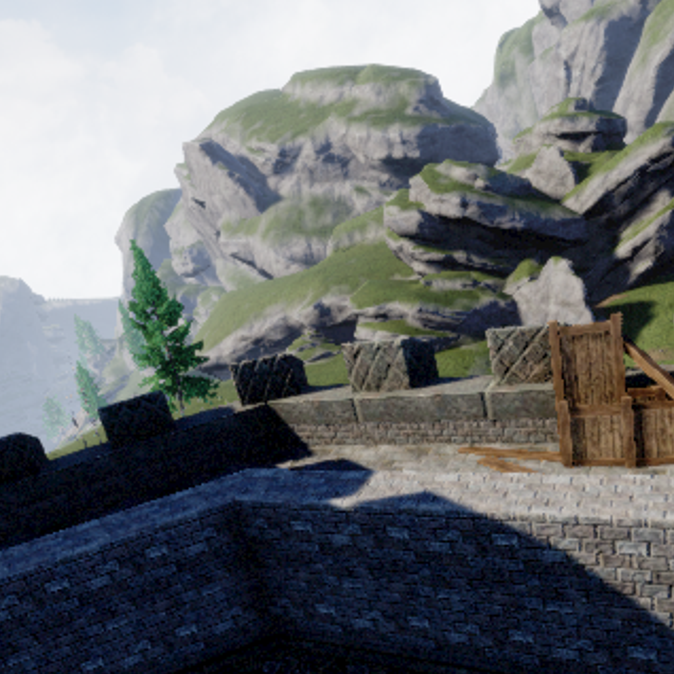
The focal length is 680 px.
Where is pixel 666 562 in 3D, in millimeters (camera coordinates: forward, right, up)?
(7383, 3703, -2558)

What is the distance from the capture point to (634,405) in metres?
10.5

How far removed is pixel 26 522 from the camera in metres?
13.5

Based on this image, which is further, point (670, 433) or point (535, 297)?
point (535, 297)

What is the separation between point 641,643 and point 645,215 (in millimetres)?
62673

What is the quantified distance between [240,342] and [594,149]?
41.9 m

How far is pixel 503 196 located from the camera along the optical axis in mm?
65499

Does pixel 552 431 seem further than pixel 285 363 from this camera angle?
No

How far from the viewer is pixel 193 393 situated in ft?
154

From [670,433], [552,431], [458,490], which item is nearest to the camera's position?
[458,490]

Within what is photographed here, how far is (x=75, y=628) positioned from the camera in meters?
9.90

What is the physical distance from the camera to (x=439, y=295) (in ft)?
211

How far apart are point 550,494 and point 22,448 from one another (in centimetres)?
1041

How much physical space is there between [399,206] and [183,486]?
187ft

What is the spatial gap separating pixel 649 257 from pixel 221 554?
61.7m

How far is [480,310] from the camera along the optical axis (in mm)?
63561

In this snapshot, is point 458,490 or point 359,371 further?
point 359,371

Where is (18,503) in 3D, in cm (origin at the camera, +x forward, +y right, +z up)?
(1335, -647, -341)

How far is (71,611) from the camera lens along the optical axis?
984cm

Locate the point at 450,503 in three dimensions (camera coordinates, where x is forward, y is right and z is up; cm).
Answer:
(859, 147, -219)

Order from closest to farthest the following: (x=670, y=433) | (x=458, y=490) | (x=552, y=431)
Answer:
1. (x=458, y=490)
2. (x=670, y=433)
3. (x=552, y=431)

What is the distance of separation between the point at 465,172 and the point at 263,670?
60.1 m

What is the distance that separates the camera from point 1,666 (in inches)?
381
